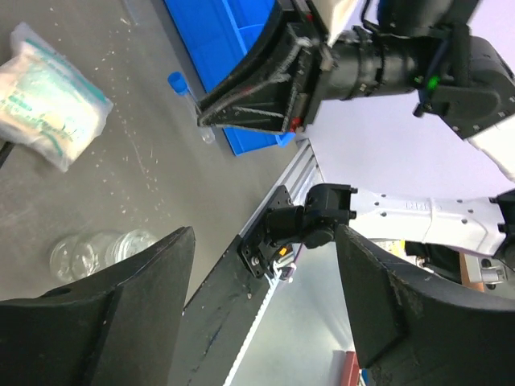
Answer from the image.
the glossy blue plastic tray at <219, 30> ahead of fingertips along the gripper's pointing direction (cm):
35
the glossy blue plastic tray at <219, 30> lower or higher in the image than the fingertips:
higher
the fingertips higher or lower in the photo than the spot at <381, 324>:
higher
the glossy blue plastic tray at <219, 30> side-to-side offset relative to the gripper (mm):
left: 60
